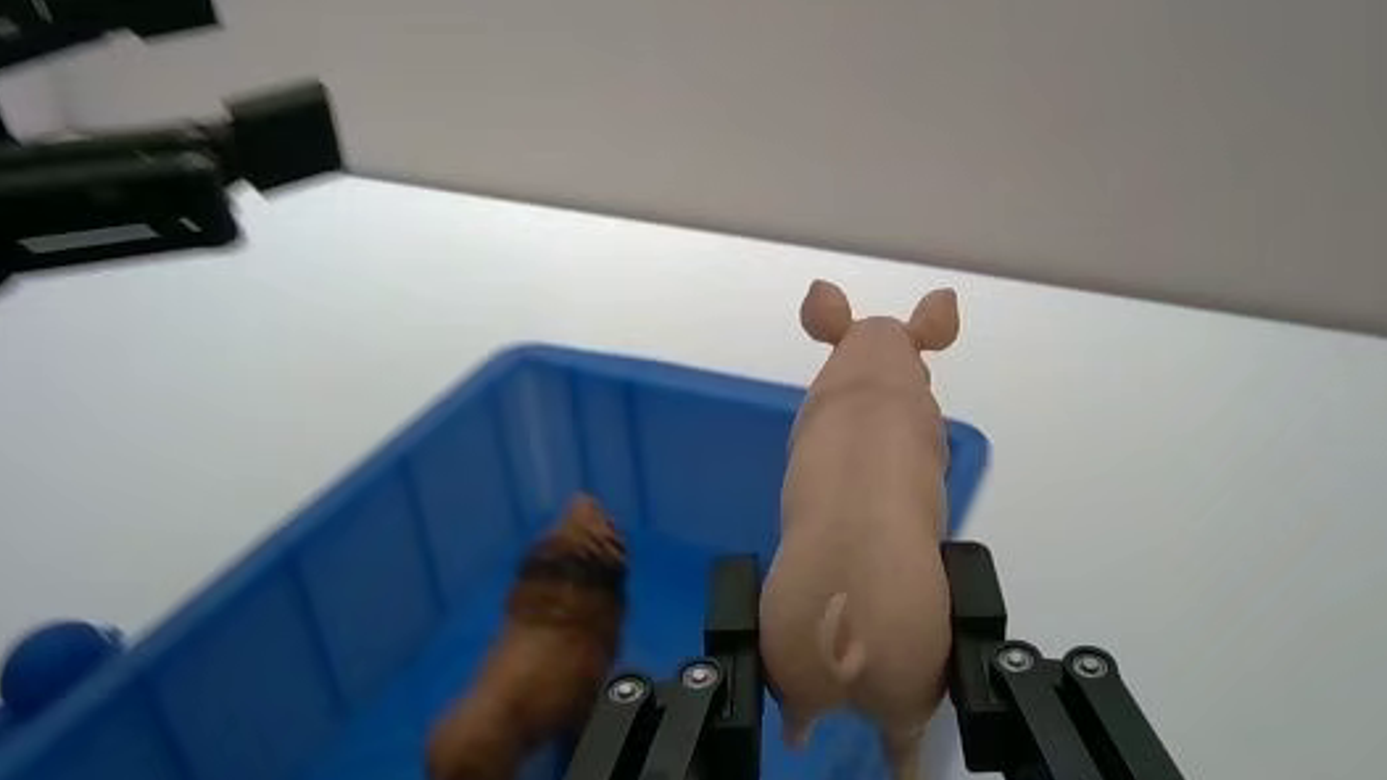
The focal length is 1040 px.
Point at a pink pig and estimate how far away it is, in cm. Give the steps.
Location: (858, 636)
Edge pixels: (783, 535), (939, 539)
Size in pixels = √((939 − 783)² + (539 − 535)²) = 156 px
Real size ≈ 2.4 cm
Distance from the camera = focal length × real size ÷ size in pixels = 1040 × 2.4 ÷ 156 = 16.0 cm
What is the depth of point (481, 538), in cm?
36.5
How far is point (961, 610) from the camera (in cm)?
15.1
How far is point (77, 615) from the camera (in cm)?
38.2
